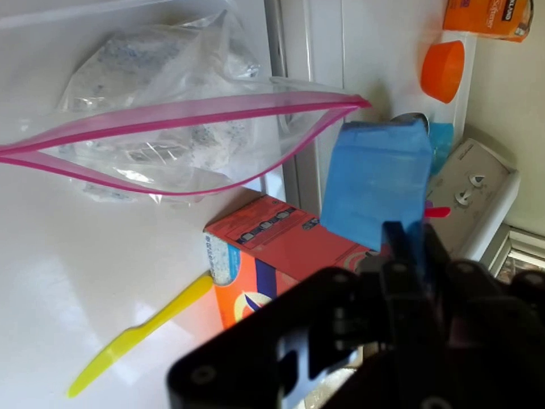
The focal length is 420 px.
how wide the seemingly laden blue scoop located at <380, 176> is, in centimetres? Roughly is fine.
About 4 centimetres.
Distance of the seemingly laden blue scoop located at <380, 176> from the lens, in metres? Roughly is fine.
About 0.18 metres.
